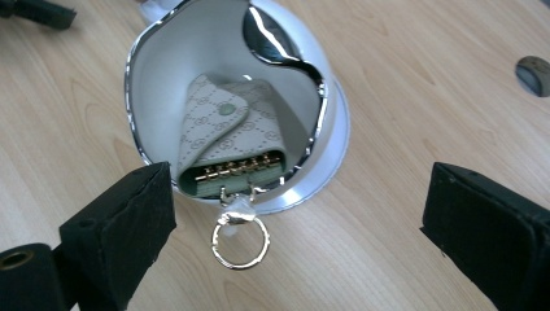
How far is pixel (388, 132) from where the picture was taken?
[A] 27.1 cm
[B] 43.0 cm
A
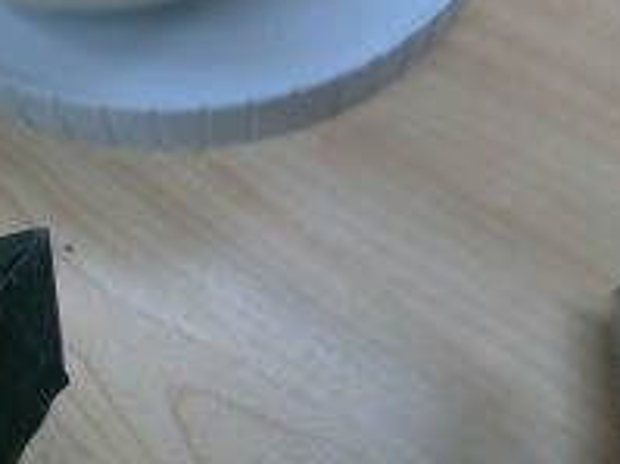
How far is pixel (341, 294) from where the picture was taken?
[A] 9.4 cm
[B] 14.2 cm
B
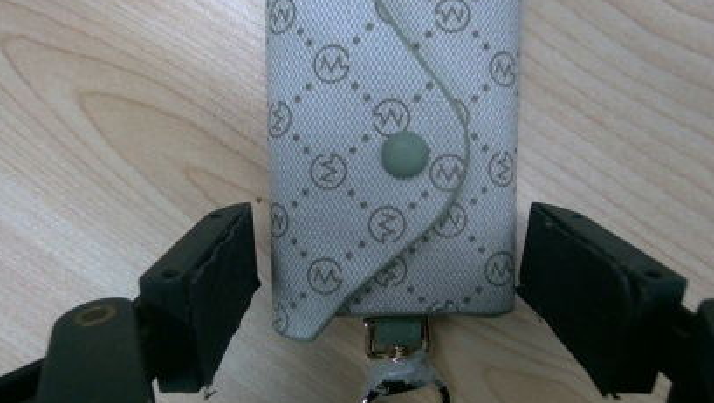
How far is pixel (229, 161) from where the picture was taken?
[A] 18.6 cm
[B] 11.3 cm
B
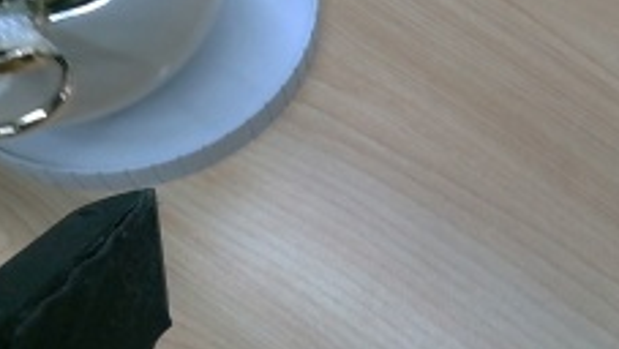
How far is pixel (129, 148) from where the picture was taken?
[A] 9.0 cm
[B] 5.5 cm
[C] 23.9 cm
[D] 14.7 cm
C
